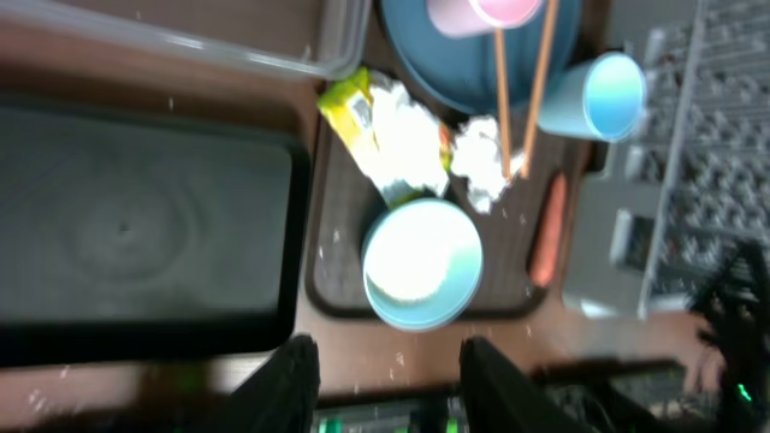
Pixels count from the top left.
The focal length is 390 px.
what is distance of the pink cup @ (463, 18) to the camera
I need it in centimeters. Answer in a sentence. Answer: The depth is 30.9 cm.
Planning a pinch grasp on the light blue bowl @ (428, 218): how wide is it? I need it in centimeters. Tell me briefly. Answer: About 11.8 cm across.
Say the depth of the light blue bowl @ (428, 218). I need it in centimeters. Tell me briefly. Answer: 37.3 cm.
